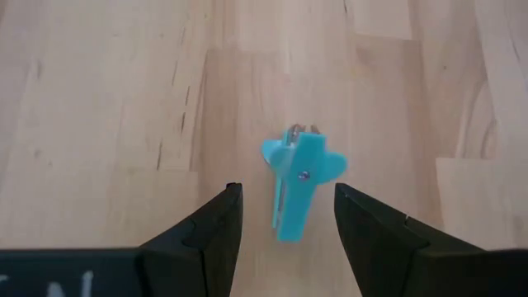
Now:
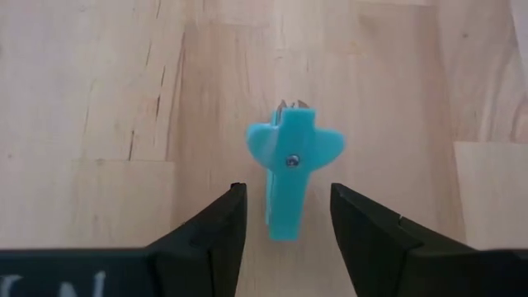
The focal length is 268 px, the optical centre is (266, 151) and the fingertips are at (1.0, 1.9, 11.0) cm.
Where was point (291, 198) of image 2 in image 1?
[302, 203]
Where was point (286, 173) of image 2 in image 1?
[297, 184]
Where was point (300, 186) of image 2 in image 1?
[308, 195]
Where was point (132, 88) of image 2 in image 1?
[160, 106]
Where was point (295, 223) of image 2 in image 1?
[301, 225]
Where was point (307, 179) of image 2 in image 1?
[314, 189]
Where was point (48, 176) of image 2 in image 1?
[85, 182]
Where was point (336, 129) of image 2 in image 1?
[341, 151]
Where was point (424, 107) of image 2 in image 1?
[410, 128]
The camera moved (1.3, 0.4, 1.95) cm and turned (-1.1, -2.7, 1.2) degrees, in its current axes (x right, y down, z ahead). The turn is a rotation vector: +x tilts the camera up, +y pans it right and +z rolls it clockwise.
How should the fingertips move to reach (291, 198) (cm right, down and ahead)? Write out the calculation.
In image 1: (302, 203)
Lens distortion: small
Without the rotation = (302, 203) rotated by (1.1, 2.7, -1.2) degrees = (316, 197)
Shift in x = 316 − 291 = 25 px
Pixels from centre = 316 − 266 = 50 px
Depth = (focal length × move right − pixels from centre × move ahead) ÷ shift = (268 × 1.3 − 50 × 1.95) ÷ 25 = (348.4 − 97.5) ÷ 25 = 250.9 ÷ 25 = 10.0 cm
Right of the camera = (x − centre x) × depth ÷ focal length = (291 − 266) × 10.0 ÷ 268 = 0.9 cm
Down from the camera = (y − centre y) × depth ÷ focal length = (198 − 151) × 10.0 ÷ 268 = 1.8 cm
Offset = (right, down, depth) − fingertips = (0.9, 1.8, 10.0) − (1.0, 1.9, 11.0) = (-0.1, -0.1, -1.0) cm
Would the fingertips close on that exact spot? yes
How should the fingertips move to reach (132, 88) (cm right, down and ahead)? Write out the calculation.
In image 1: (160, 106)
Lens distortion: small
Without the rotation = (160, 106) rotated by (1.1, 2.7, -1.2) degrees = (173, 104)
Shift in x = 173 − 132 = 41 px
Pixels from centre = 173 − 266 = -93 px
Depth = (focal length × move right − pixels from centre × move ahead) ÷ shift = (268 × 1.3 − (-93) × 1.95) ÷ 41 = (348.4 − (-181.35)) ÷ 41 = 529.75 ÷ 41 = 12.9 cm
Right of the camera = (x − centre x) × depth ÷ focal length = (132 − 266) × 12.9 ÷ 268 = -6.5 cm
Down from the camera = (y − centre y) × depth ÷ focal length = (88 − 151) × 12.9 ÷ 268 = -3.0 cm
Offset = (right, down, depth) − fingertips = (-6.5, -3.0, 12.9) − (1.0, 1.9, 11.0) = (-7.5, -4.9, 1.9) cm
Would the fingertips close on that exact spot? no
